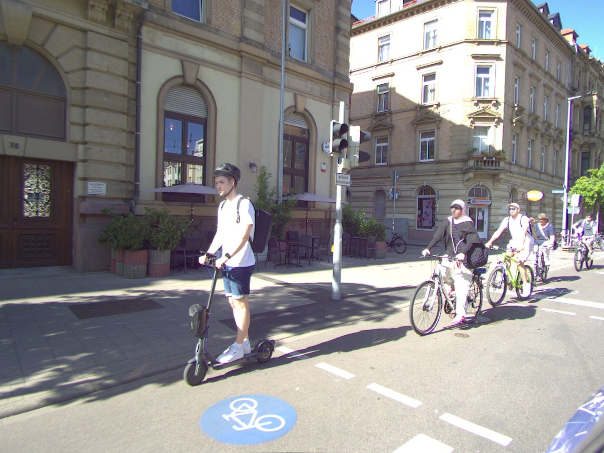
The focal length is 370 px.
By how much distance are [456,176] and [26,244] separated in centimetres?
2349

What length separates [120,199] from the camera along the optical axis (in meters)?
9.19

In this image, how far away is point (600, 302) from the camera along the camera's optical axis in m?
7.22

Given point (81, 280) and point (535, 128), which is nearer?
point (81, 280)

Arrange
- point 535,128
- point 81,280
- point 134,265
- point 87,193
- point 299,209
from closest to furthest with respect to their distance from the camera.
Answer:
point 81,280 → point 134,265 → point 87,193 → point 299,209 → point 535,128

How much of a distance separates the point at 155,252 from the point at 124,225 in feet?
2.79

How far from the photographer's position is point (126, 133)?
30.4 feet

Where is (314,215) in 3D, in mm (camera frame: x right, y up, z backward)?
(449, 379, -13476)

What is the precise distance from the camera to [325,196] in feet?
40.2

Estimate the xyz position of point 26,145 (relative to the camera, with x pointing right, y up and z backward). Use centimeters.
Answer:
(-605, 172, -803)

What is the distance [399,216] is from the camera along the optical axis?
26.8 meters

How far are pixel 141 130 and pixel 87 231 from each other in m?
2.83

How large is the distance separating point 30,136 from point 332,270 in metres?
7.71

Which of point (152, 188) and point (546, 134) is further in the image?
point (546, 134)

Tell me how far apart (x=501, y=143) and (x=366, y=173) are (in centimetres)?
914

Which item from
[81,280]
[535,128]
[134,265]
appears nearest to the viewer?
[81,280]

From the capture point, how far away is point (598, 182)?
94.1ft

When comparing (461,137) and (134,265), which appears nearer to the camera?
(134,265)

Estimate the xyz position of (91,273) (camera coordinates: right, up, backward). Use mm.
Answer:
(-4719, -1026, -8288)

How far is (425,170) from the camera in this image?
2595 cm

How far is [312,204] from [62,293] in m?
8.73

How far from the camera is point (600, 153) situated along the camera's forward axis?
3545 centimetres

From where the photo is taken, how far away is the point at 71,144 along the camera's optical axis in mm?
8620
